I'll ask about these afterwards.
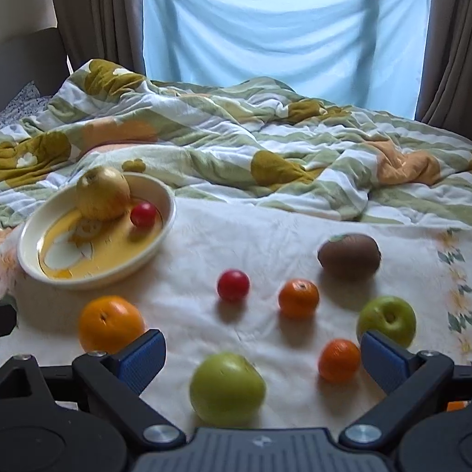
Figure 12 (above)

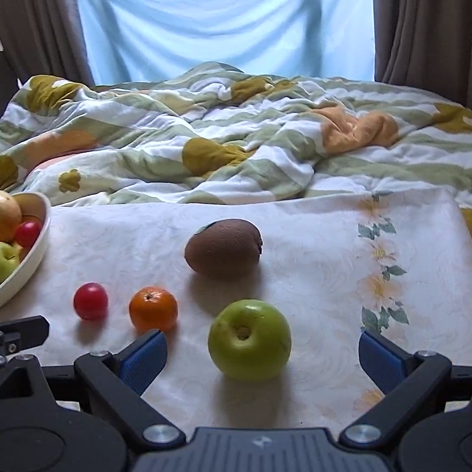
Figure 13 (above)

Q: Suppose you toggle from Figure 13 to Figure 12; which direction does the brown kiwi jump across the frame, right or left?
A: right
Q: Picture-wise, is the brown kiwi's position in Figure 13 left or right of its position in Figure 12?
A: left
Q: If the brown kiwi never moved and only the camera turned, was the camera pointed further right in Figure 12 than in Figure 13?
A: no
